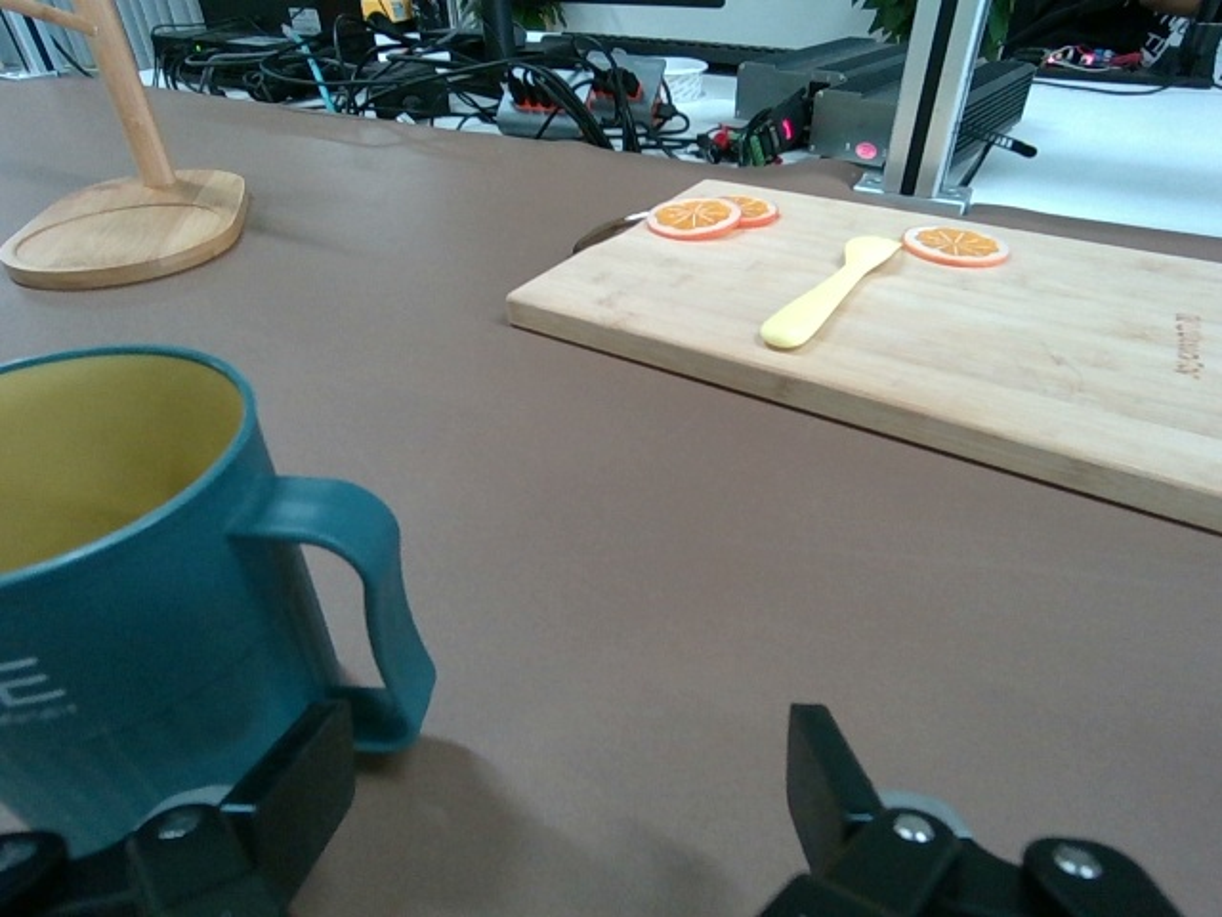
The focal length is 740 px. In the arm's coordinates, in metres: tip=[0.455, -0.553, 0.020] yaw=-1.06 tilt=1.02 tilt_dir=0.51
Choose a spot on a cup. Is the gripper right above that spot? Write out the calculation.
Cup: at (167, 648)
Spot straight below the gripper: (576, 814)
Offset right in the image ~ -0.073 m
Offset up in the image ~ -0.005 m (measured parallel to the ground, though from here the point appears above the landing spot)
Image right, in the arm's axes = (cos(yaw), sin(yaw)) = (cos(-1.06), sin(-1.06)) = (0.489, -0.872)
Image up, in the arm's axes = (-sin(yaw), cos(yaw)) = (0.872, 0.489)
Move = offset right * image right + offset up * image up = -0.073 * (0.489, -0.872) + (-0.005) * (0.872, 0.489) = (-0.040, 0.061) m
Goal = tip + move = (0.455, -0.553) + (-0.040, 0.061) = (0.415, -0.492) m
Distance to move = sqrt((-0.040)**2 + 0.061**2) = 0.073 m
Lined up (within 0.02 m)? 0.073 >= 0.02, so no
